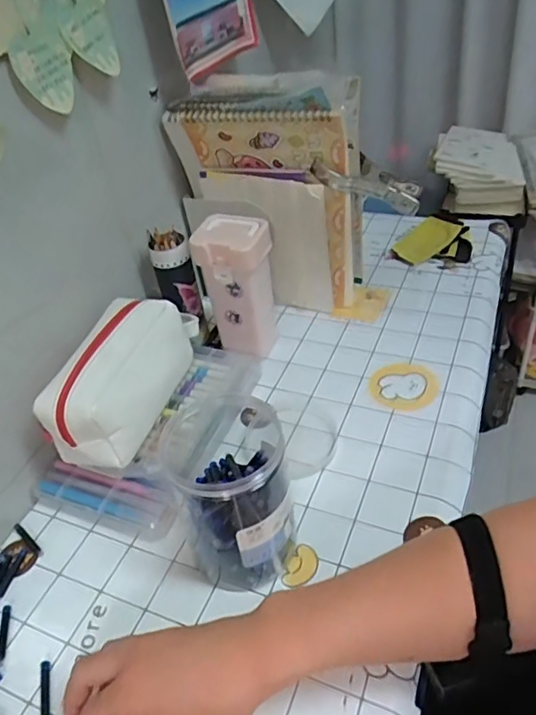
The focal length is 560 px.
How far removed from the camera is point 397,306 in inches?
31.21

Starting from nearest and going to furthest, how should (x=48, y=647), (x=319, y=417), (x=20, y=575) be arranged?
(x=48, y=647) → (x=20, y=575) → (x=319, y=417)

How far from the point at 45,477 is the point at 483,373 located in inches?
20.67

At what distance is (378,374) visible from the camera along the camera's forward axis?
69.4 centimetres

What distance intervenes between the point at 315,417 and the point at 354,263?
27.2 cm

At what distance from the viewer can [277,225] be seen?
729 millimetres

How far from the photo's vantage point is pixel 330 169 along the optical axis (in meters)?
0.672

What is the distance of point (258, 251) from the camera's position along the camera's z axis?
2.087 ft

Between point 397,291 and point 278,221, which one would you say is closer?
point 278,221

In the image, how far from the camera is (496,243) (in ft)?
2.965

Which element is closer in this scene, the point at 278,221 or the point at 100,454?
the point at 100,454

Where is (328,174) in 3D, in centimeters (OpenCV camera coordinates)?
(7.3, -22.2, 67.7)

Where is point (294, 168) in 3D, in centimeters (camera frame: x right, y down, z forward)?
(3.3, -23.4, 69.2)

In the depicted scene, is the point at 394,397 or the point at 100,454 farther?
the point at 394,397

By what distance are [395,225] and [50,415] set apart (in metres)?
0.704

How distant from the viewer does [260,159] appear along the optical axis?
0.694 meters

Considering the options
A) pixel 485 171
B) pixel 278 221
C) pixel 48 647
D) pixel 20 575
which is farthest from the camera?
pixel 485 171

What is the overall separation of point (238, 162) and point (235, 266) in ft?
0.511

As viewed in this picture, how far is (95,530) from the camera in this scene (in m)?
0.562

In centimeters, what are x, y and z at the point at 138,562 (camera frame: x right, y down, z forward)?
(-12.4, 19.5, 53.2)

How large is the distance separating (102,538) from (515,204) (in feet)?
4.112

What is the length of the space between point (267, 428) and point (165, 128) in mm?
391

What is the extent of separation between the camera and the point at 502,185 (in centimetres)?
135.5
